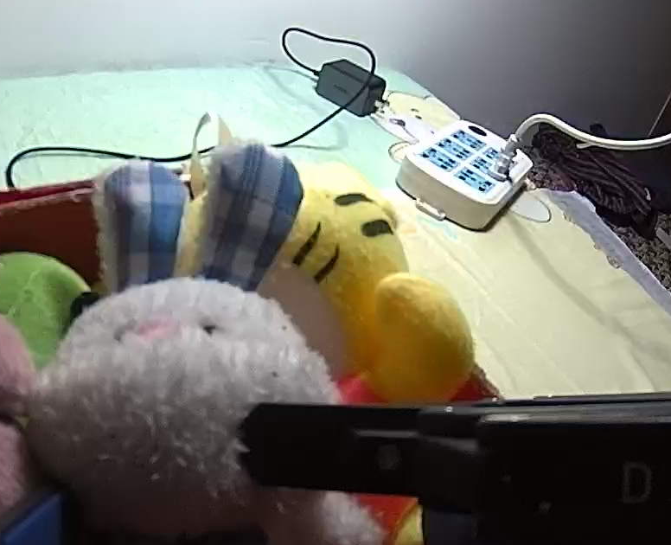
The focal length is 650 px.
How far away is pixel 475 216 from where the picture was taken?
56.6 centimetres

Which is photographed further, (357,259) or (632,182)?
(632,182)

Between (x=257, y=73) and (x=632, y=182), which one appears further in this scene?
(x=632, y=182)

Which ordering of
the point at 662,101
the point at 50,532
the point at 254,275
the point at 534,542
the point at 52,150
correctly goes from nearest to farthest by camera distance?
1. the point at 534,542
2. the point at 50,532
3. the point at 254,275
4. the point at 52,150
5. the point at 662,101

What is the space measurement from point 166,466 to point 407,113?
0.67 metres

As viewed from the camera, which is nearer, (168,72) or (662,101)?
(168,72)

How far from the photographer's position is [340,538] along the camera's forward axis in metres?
0.16

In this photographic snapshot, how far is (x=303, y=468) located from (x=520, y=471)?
0.05m

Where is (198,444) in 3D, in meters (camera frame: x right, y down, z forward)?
(-0.028, 0.035, 0.126)

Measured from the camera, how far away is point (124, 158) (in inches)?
19.44

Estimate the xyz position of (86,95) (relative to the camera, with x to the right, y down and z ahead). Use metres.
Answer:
(-0.232, -0.173, 0.563)

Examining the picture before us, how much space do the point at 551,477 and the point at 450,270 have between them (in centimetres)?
43.6

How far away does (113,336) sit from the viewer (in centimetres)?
14.6

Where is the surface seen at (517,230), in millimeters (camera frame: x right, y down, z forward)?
(176, -42, 605)

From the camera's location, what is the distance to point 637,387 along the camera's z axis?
474mm

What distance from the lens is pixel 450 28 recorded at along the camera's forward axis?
2.845 feet

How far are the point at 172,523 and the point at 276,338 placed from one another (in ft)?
0.16

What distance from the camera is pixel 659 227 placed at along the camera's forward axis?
3.644ft

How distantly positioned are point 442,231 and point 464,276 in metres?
0.06

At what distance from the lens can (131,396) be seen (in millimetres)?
128

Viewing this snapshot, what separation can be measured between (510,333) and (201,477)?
383 millimetres

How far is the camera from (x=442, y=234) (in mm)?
554

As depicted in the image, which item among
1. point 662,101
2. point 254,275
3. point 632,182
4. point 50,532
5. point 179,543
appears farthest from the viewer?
point 662,101
